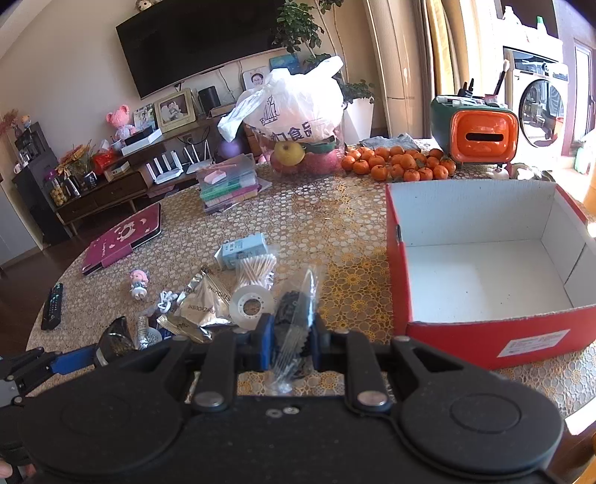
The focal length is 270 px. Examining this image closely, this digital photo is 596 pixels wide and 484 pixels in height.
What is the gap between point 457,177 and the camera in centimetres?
50.4

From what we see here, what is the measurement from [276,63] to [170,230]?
5.374 feet

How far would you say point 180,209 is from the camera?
2.232 feet

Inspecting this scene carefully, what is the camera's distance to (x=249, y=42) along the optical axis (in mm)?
1443

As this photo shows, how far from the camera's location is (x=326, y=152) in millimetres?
575

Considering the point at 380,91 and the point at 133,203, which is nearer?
the point at 380,91

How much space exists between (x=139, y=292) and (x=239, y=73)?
6.018ft

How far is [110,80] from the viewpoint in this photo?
1529 mm

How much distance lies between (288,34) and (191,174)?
1.168 metres

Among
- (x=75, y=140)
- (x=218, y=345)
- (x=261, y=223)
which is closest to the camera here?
(x=218, y=345)

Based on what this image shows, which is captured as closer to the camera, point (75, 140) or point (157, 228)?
point (157, 228)

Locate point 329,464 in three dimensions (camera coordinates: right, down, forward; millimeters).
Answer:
(7, 37, 38)

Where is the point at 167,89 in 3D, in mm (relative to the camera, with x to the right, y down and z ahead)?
(-948, -1252, 1690)

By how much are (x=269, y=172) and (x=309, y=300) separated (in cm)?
62.6

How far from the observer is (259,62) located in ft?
5.299

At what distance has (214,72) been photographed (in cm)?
163.4

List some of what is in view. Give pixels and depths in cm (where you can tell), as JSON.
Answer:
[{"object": "clear bag", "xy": [295, 320]}, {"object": "box", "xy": [483, 331], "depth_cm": 17.0}]

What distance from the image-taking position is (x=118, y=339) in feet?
0.593
